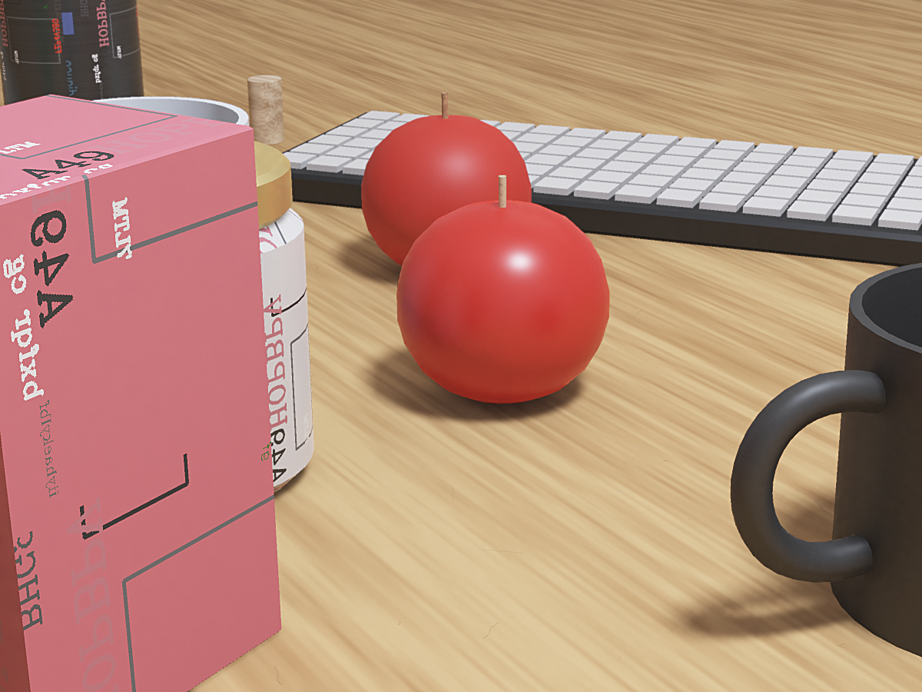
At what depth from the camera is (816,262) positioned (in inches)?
27.59

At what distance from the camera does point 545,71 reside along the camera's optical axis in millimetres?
1076

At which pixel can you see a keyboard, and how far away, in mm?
(674,187), 749 mm

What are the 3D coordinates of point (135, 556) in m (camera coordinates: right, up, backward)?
(-0.072, -0.046, -0.374)

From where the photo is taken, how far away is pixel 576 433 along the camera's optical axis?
539 millimetres

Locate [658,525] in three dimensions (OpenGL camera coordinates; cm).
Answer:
(5.6, -5.1, -47.8)

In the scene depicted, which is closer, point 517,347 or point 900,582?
point 900,582

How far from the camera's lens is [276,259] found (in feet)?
1.55

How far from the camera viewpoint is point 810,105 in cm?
97.4

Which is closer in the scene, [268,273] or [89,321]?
[89,321]

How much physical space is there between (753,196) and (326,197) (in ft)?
0.64

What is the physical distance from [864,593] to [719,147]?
42.5 cm

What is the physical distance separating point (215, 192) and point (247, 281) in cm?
2.5

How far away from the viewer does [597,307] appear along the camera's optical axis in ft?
1.78

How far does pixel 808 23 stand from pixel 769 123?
32.1 centimetres

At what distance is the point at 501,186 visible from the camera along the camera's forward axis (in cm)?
54.5

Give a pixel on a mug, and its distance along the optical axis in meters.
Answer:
[866, 470], 0.412 meters

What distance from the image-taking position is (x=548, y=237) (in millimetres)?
535

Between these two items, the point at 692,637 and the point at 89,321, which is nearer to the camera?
the point at 89,321
